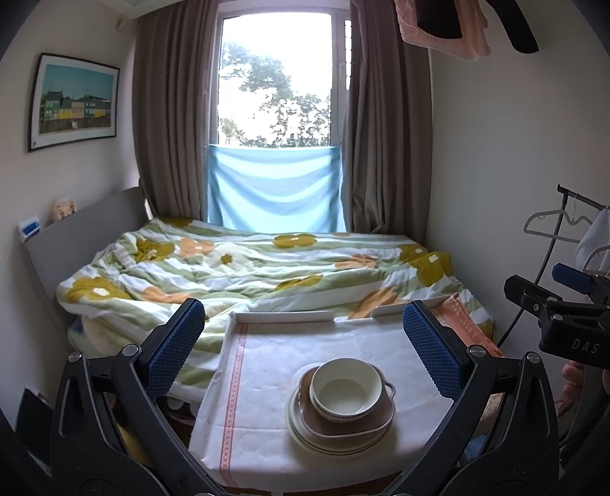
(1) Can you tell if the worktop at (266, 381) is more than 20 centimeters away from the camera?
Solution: Yes
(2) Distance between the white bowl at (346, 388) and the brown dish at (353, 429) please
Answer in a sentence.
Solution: That's roughly 9.1 centimeters.
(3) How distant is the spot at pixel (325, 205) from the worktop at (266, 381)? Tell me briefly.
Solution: 155.6 centimeters
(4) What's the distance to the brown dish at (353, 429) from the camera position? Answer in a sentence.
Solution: It's about 26.5 centimeters away.
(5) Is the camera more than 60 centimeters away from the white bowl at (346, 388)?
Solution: No
